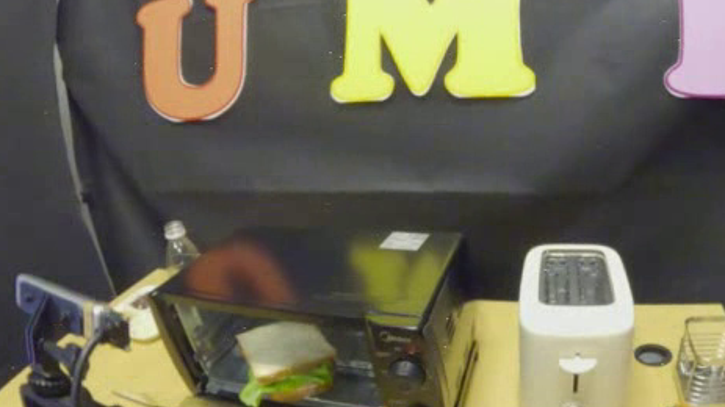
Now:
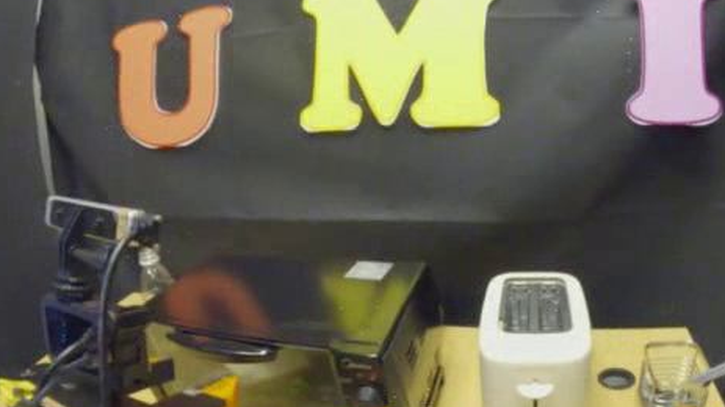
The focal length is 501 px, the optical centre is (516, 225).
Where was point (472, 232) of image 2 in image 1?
[508, 203]
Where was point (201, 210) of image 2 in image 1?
[228, 183]
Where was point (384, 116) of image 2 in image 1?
[417, 87]
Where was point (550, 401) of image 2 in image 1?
[591, 376]
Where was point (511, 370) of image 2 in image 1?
[552, 343]
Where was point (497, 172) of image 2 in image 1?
[532, 144]
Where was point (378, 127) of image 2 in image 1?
[410, 98]
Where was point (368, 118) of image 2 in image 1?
[401, 88]
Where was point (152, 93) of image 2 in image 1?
[178, 66]
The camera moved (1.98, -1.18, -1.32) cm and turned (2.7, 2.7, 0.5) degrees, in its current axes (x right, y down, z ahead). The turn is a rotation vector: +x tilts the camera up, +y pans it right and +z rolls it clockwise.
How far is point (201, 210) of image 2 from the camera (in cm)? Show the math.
In image 1: (228, 183)
Lens distortion: too large to triangulate
Depth ~ 82.9 cm
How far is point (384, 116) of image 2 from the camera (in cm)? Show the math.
In image 1: (417, 87)
Lens distortion: too large to triangulate
Depth ~ 78.7 cm
